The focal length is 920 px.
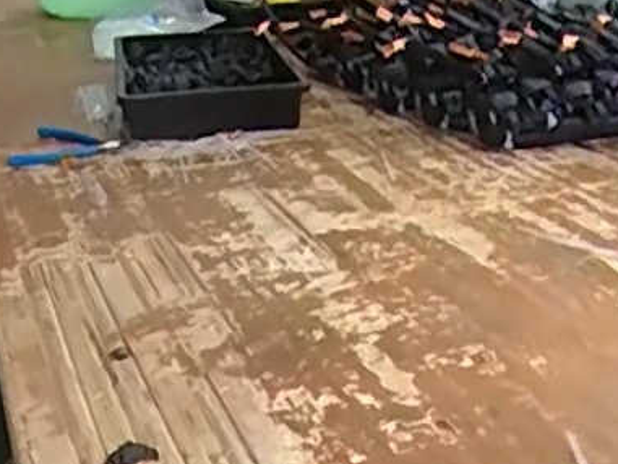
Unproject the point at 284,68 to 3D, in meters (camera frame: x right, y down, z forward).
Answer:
(-0.035, -0.233, 1.313)

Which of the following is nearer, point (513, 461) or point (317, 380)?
point (513, 461)

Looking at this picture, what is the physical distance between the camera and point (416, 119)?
1.222m

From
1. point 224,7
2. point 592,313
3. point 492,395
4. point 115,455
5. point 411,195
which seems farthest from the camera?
point 224,7

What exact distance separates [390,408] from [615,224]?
15.26 inches

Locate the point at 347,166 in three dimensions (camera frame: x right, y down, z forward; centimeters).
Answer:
(4.5, -7.7, 108.0)

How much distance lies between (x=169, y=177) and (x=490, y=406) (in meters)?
0.520

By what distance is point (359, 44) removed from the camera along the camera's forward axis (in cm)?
129.8

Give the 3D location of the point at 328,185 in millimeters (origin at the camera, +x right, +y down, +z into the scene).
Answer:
(21, -51, 1012)

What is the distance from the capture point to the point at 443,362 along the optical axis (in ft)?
2.252

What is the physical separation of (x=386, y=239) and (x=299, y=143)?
29.2 centimetres

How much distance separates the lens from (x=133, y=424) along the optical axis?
614 mm

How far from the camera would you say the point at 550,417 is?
627 mm

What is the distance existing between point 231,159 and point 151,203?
0.143 m

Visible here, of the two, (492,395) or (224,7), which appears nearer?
(492,395)

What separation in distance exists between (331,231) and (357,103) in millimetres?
410

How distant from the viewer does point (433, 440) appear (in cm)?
60.4

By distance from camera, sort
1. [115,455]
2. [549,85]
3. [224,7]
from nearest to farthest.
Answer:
[115,455]
[549,85]
[224,7]

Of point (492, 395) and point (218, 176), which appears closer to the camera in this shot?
point (492, 395)

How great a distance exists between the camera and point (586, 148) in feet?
3.640

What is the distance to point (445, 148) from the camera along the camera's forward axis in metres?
1.123

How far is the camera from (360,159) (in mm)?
1091

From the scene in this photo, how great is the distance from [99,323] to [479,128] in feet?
1.896
